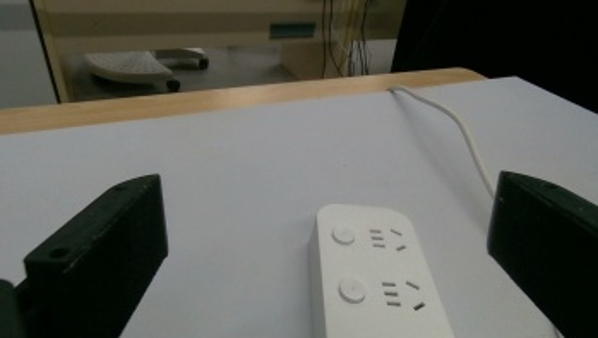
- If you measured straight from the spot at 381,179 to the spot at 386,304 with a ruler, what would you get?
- 0.164 m
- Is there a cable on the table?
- Yes, a white one.
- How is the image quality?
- The image is somewhat dim, soft and grainy, but the main objects are still clear enough to make out.
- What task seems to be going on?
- The gripper seems to be approaching a white power strip, perhaps to press a switch, plug something in or pick it up.
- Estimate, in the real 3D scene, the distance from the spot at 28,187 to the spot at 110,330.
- 0.275 m
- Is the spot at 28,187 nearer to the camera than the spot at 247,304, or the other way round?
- the spot at 247,304
